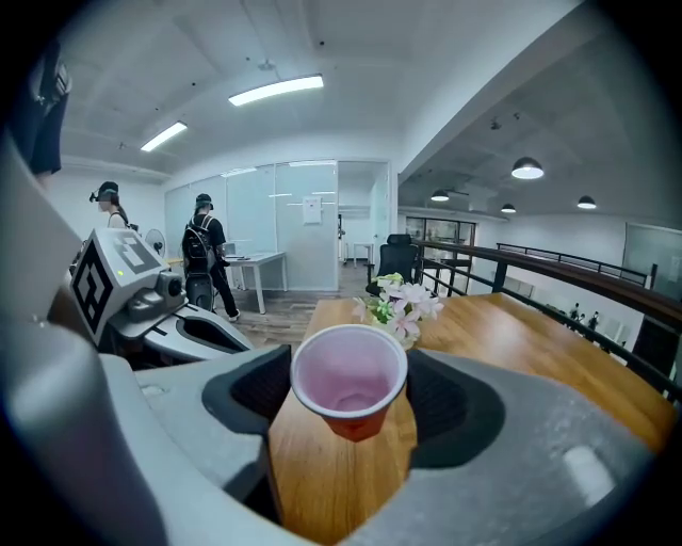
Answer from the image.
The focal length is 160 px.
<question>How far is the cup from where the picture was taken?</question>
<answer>10.5 cm</answer>
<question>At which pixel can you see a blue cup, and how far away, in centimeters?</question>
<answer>not visible</answer>
